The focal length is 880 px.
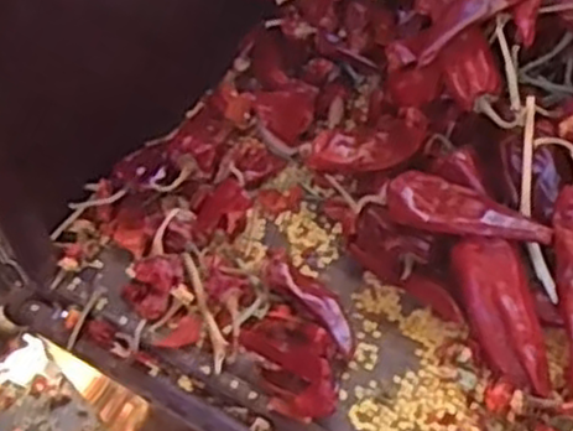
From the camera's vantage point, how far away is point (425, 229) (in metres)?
0.42

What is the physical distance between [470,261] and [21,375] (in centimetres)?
66.0

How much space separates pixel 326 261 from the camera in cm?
47.6

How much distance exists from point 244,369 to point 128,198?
0.434 ft

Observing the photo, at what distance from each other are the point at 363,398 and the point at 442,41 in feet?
0.60

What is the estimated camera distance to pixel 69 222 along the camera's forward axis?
0.50 metres

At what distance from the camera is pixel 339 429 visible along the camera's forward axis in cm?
40.6

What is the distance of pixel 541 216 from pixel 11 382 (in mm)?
679

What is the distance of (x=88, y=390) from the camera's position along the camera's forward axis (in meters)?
0.91

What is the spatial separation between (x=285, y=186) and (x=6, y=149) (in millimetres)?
151

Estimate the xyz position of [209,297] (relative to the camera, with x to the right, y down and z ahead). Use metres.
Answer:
(-0.038, 0.041, 0.453)

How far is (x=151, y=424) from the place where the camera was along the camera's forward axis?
0.89 m

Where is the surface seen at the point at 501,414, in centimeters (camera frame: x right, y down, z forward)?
(9.6, 8.8, 38.8)

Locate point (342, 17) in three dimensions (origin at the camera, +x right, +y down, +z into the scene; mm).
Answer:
(34, -121, 532)

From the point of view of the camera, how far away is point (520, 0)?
0.43 meters

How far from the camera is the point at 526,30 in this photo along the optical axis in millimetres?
431

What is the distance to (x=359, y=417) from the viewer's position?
0.41m
